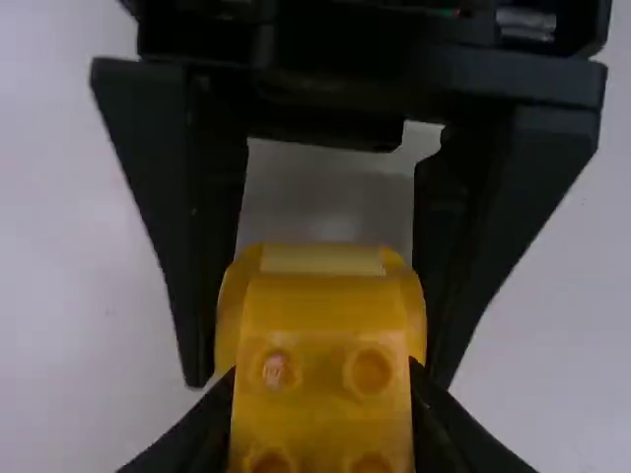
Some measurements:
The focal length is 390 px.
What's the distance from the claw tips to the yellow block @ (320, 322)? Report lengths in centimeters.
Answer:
2.7 centimeters
